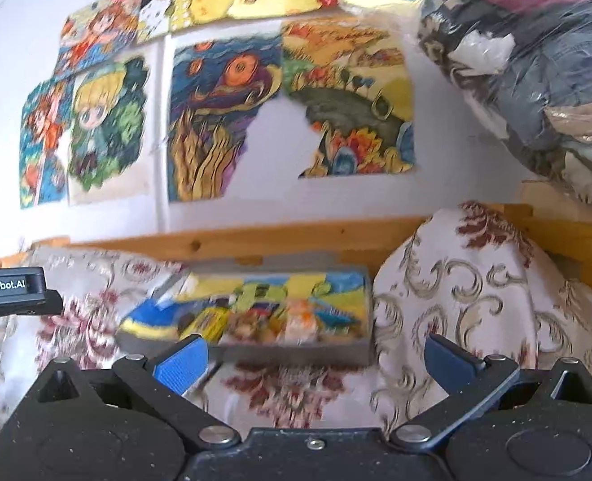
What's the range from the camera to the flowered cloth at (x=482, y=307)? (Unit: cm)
approximately 31.0 cm
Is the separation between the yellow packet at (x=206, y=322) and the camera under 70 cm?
yes
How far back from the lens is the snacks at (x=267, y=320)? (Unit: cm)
approximately 43.1 cm
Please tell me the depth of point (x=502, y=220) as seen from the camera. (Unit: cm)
approximately 42.3 cm
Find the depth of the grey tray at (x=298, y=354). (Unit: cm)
approximately 36.9 cm
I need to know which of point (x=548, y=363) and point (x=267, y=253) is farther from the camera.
point (x=267, y=253)
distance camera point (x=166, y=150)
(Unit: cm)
approximately 69.7 cm
